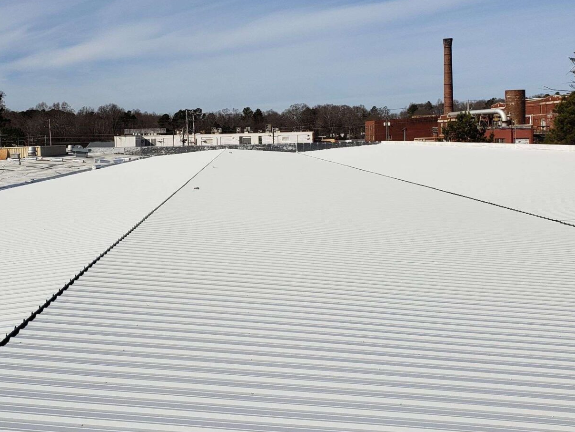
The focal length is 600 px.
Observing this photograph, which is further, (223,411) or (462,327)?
(462,327)

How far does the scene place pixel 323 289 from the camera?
21.8 ft

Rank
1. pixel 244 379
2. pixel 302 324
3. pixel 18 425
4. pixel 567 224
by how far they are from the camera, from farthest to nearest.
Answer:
pixel 567 224, pixel 302 324, pixel 244 379, pixel 18 425

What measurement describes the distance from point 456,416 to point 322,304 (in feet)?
7.47

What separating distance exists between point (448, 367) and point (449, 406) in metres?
0.65

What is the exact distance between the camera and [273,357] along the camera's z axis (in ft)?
15.5

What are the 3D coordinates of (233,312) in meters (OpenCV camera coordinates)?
(-0.51, 0.89, 5.67)

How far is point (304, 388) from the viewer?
13.9 feet

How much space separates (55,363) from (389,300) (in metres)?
3.37

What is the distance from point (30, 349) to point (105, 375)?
0.75m

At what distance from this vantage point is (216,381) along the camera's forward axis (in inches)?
166

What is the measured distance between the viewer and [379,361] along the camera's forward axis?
473 cm

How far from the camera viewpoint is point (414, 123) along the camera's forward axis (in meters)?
75.1

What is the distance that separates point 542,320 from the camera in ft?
19.4

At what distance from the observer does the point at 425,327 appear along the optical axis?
5.56 metres

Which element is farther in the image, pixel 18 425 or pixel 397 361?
pixel 397 361

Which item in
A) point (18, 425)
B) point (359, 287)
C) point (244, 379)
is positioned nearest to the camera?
point (18, 425)

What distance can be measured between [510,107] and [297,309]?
216 feet

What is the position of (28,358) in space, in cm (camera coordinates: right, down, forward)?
(-188, 103, 428)

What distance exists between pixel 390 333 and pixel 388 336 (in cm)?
10

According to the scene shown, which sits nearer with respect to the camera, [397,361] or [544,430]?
[544,430]

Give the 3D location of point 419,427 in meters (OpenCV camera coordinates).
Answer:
(0.76, 1.24, 3.78)

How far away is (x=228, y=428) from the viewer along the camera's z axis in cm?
361
